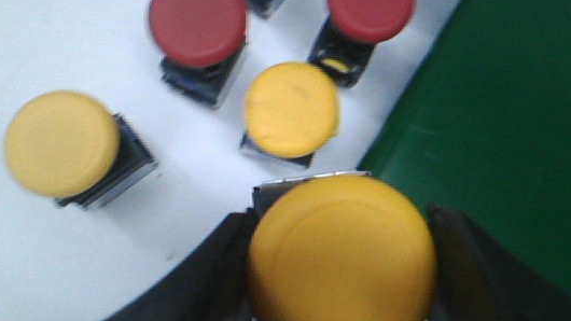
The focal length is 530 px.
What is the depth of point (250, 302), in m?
0.11
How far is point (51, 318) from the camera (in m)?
0.25
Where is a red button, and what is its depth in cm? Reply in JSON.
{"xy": [196, 14], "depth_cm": 20.7}
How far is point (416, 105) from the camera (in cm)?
22.2
